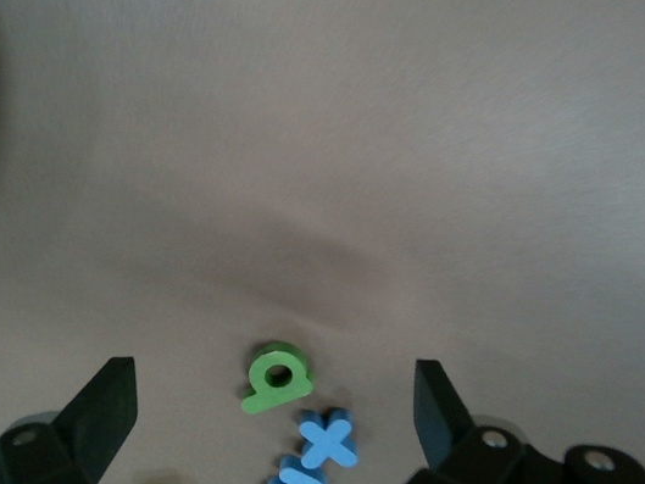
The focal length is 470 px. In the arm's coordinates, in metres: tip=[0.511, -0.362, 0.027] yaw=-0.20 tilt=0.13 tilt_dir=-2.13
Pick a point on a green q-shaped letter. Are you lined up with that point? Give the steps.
Green q-shaped letter: pixel (274, 377)
Where the gripper would land: (284, 338)
Offset right in the picture: about -0.005 m
Offset up in the picture: about -0.019 m
Picture right, in the arm's axes = (cos(yaw), sin(yaw)) = (cos(-0.20), sin(-0.20)) = (0.980, -0.199)
Picture up, in the arm's axes = (-sin(yaw), cos(yaw)) = (0.199, 0.980)
Move = offset right * picture right + offset up * picture up = -0.005 * (0.980, -0.199) + (-0.019) * (0.199, 0.980) = (-0.009, -0.018) m
Goal = tip + move = (0.511, -0.362) + (-0.009, -0.018) = (0.502, -0.380) m
Distance to move = sqrt((-0.009)^2 + (-0.018)^2) = 0.02012 m
Lined up (within 0.02 m)? 0.02012 >= 0.02, so no
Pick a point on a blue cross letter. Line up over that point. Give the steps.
Blue cross letter: pixel (327, 440)
Where the gripper would land: (284, 338)
Offset right in the picture: about 0.018 m
Offset up in the picture: about -0.046 m
Picture right, in the arm's axes = (cos(yaw), sin(yaw)) = (cos(-0.20), sin(-0.20)) = (0.980, -0.199)
Picture up, in the arm's axes = (-sin(yaw), cos(yaw)) = (0.199, 0.980)
Move = offset right * picture right + offset up * picture up = 0.018 * (0.980, -0.199) + (-0.046) * (0.199, 0.980) = (0.008, -0.049) m
Goal = tip + move = (0.511, -0.362) + (0.008, -0.049) = (0.519, -0.411) m
Distance to move = sqrt(0.008^2 + (-0.049)^2) = 0.050 m
Lined up before moving (within 0.02 m)? 0.050 >= 0.02, so no
